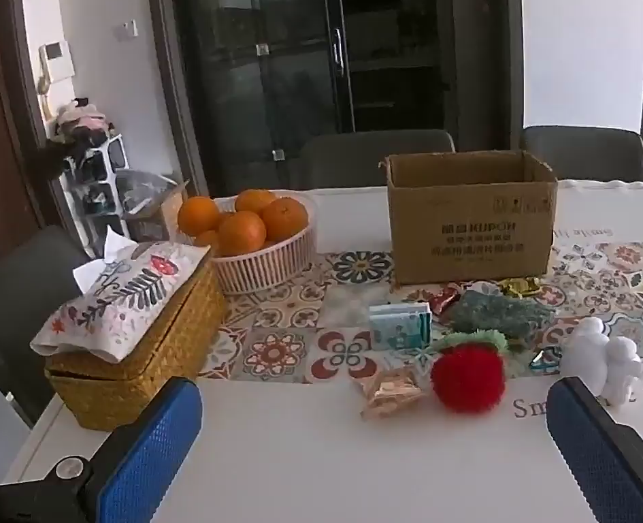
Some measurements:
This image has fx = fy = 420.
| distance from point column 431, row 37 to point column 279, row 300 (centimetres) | 166.3 |
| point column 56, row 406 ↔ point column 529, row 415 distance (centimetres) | 59.9 |
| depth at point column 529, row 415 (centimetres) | 37.2 |
